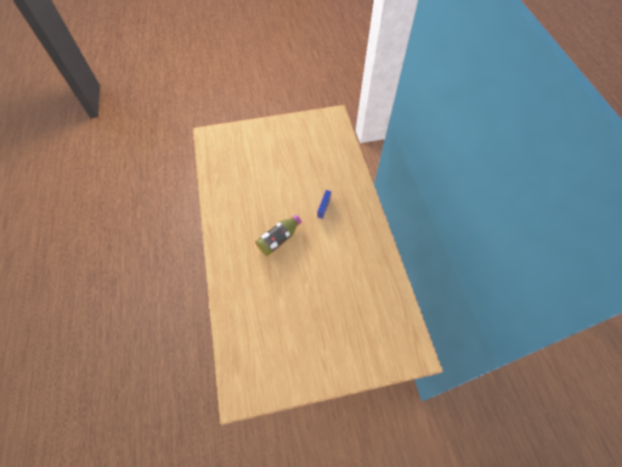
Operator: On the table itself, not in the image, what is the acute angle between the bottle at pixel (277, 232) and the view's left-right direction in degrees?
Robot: 44 deg
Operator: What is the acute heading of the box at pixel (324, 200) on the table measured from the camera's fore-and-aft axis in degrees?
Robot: 18 deg
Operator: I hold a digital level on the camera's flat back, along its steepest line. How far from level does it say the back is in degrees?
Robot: 29 deg
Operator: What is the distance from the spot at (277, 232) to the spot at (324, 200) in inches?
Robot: 7.1 inches
